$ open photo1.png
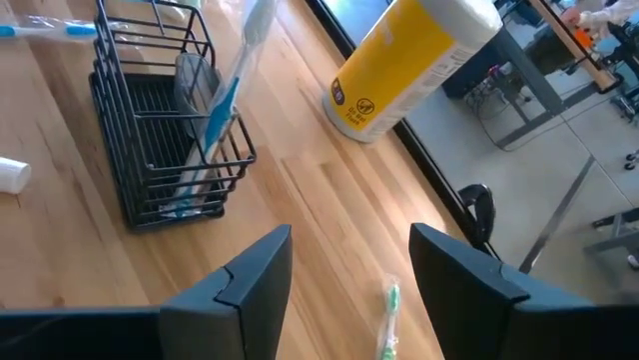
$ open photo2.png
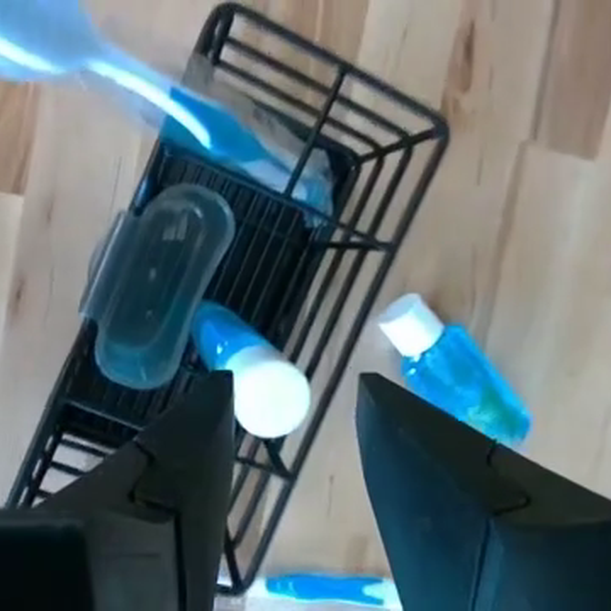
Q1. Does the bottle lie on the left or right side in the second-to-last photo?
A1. right

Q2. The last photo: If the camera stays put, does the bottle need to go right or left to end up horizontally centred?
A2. left

